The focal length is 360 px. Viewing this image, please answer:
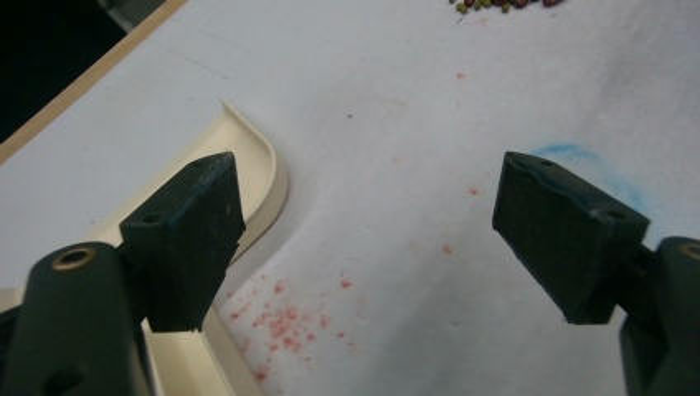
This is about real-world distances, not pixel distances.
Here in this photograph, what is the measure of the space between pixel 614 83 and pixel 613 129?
2.6 cm

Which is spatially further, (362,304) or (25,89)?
(25,89)

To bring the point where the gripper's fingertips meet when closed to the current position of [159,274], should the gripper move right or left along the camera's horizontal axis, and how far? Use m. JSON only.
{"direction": "left", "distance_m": 0.044}

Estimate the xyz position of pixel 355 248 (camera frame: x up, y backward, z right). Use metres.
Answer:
(-0.023, -0.163, 0.002)

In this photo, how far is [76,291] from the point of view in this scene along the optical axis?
0.062m

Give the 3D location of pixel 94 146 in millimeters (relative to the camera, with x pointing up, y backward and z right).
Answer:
(42, -285, -205)

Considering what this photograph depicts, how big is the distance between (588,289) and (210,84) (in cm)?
27.2

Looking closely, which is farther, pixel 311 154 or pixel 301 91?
pixel 301 91

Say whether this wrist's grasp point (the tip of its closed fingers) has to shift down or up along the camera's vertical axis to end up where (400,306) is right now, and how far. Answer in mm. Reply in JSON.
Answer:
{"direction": "down", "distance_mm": 48}

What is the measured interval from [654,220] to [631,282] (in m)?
0.078

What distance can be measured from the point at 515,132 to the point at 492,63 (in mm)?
48

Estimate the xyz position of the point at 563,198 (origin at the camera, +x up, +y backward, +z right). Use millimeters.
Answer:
(0, -81, 49)

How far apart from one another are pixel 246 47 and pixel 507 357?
10.71 inches

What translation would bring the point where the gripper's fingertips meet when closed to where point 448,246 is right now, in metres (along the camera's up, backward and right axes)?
(-0.025, -0.042, 0.036)

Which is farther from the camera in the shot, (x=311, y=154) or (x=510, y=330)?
(x=311, y=154)

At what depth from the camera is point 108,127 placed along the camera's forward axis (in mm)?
292

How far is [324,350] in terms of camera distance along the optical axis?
0.145m

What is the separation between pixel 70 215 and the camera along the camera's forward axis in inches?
9.82

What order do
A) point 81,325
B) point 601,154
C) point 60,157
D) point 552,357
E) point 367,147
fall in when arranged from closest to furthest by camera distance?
point 81,325
point 552,357
point 601,154
point 367,147
point 60,157

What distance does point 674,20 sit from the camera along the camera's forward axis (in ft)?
0.544

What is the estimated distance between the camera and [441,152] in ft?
0.568

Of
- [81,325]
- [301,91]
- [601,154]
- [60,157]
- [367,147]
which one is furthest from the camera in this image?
[60,157]

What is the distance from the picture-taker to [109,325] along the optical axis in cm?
5.5

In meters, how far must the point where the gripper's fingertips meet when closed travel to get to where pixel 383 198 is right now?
0.065

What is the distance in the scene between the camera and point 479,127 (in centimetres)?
17.3

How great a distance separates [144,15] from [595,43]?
172.1 centimetres

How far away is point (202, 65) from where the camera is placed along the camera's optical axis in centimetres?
29.1
